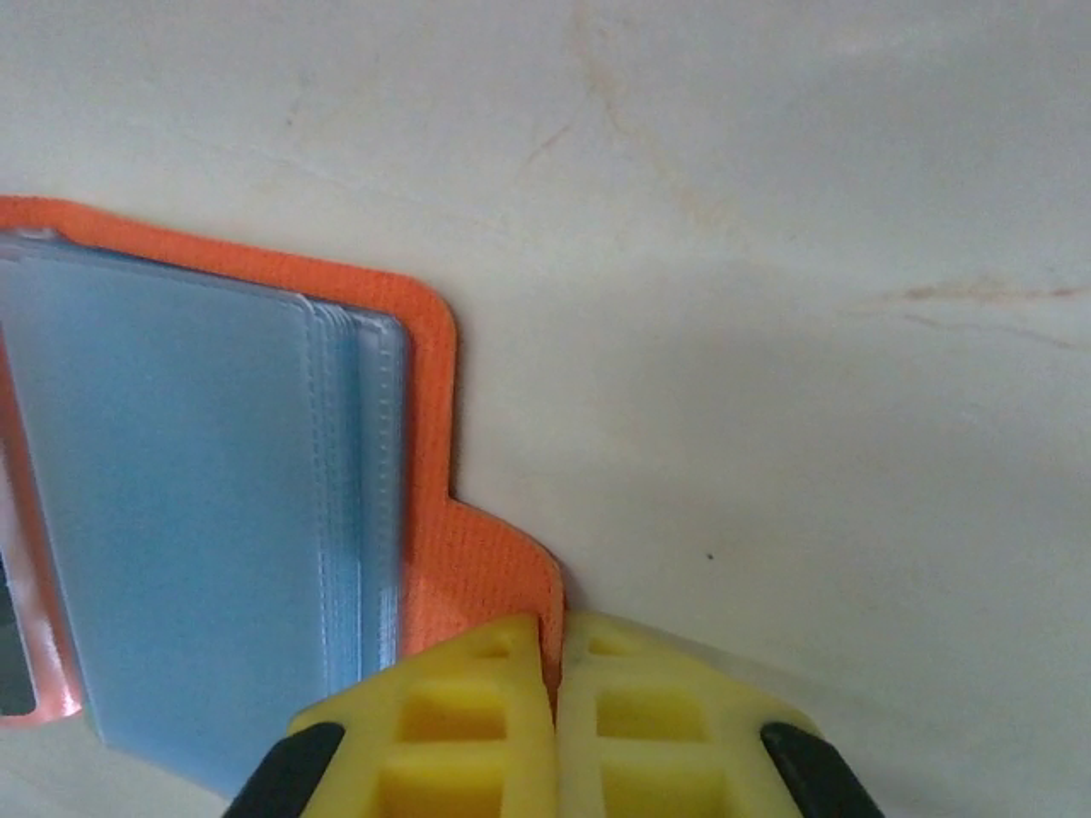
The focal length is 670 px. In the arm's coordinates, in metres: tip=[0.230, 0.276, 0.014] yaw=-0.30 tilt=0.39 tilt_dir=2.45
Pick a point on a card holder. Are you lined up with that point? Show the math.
Card holder: at (428, 513)
Going straight down, the gripper lands at: (555, 641)
Error right in the picture ≈ -0.017 m
Error up in the picture ≈ 0.019 m
Picture right, in the arm's axes = (cos(yaw), sin(yaw)) = (cos(-0.30), sin(-0.30)) = (0.955, -0.296)
Picture up, in the arm's axes = (-sin(yaw), cos(yaw)) = (0.296, 0.955)
Move = error right · picture right + error up · picture up = -0.017 · (0.955, -0.296) + 0.019 · (0.296, 0.955) = (-0.011, 0.023) m
Target = tip + move = (0.230, 0.276) + (-0.011, 0.023) = (0.219, 0.299) m
Length of the move = √((-0.011)² + 0.023²) = 0.025 m
Lined up (within 0.02 m)? 0.025 ≥ 0.02, so no
